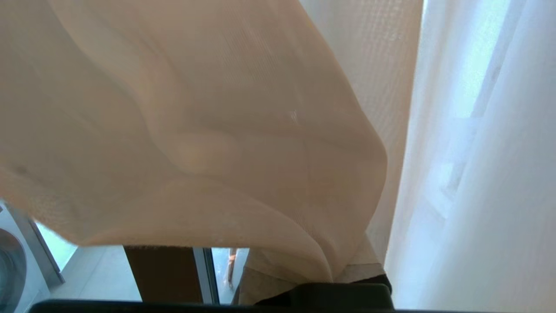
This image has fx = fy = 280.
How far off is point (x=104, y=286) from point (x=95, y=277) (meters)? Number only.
0.09
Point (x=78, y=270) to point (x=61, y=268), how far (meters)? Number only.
0.08
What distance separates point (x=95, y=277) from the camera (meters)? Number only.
1.39
